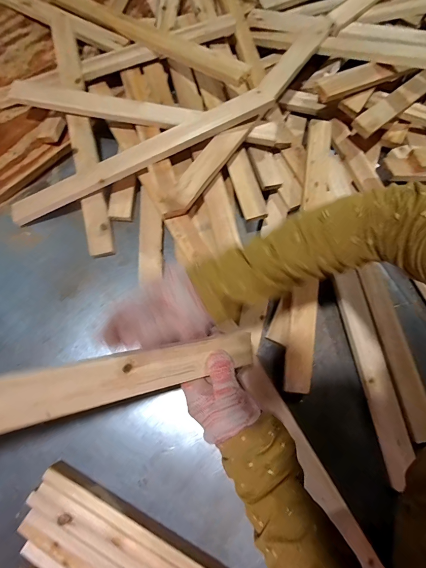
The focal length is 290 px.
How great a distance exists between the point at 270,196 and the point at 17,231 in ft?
1.558

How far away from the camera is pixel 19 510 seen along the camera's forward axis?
0.416 metres

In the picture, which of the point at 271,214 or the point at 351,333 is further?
the point at 271,214

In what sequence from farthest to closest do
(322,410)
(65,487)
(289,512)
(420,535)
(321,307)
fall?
(321,307) → (322,410) → (65,487) → (289,512) → (420,535)

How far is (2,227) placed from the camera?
0.539m

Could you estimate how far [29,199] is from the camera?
51.4 centimetres

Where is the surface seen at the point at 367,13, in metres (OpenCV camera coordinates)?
(0.319, -0.557, 0.608)

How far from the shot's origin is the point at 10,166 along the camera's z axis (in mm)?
553

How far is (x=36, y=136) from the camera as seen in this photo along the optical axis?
0.570 m

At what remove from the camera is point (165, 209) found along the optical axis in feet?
1.589

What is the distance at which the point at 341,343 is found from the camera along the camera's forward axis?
1.643ft

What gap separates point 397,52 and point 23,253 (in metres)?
0.775

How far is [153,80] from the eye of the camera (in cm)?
58.7

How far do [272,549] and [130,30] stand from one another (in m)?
0.862

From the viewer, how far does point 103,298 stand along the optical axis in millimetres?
514

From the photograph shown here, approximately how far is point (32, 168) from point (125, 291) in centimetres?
30.5

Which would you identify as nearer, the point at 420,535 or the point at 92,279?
the point at 420,535

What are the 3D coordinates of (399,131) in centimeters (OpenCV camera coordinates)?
(37.1, -30.3, 58.5)

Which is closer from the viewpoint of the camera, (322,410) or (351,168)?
(322,410)

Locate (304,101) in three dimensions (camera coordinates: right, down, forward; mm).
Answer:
(192, -384, 619)

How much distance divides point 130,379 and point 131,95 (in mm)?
566

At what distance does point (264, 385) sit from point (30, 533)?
35.6cm

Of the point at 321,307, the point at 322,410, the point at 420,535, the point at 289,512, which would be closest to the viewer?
the point at 420,535
